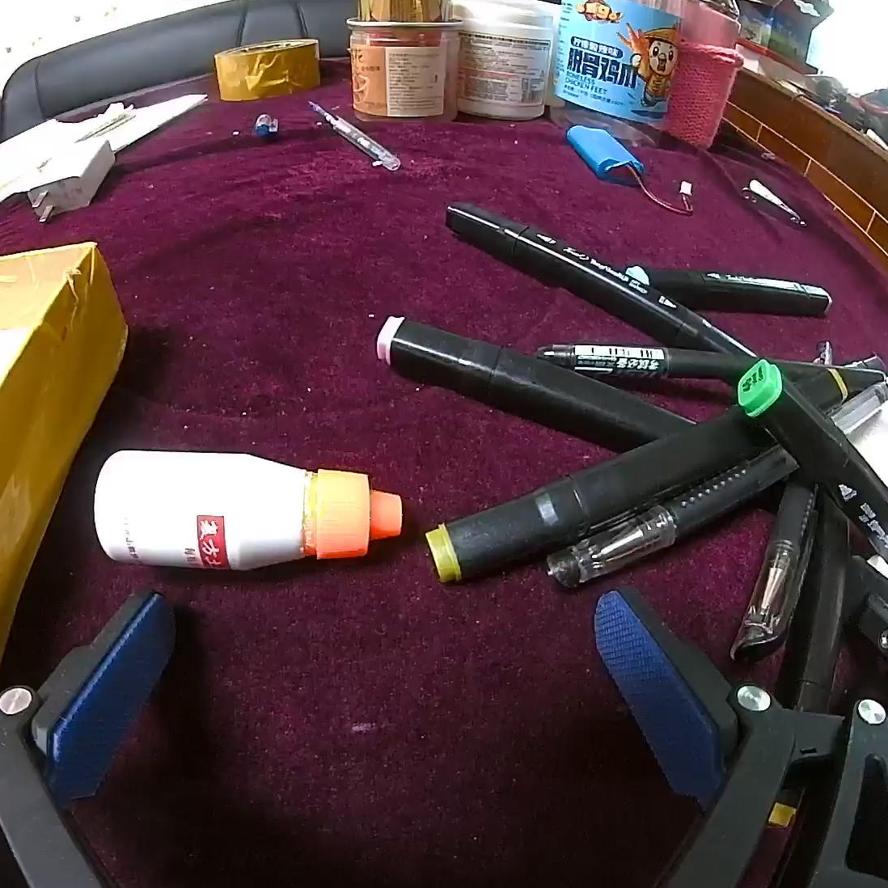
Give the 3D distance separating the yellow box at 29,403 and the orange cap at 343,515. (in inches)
It's about 3.6 in.
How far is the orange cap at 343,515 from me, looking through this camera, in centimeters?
That's 10.6 cm.
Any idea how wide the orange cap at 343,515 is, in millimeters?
I'd say 22 mm.
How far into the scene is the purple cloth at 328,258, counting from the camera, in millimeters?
Looks like 196 mm.
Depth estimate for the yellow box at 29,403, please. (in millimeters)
109 mm, roughly.
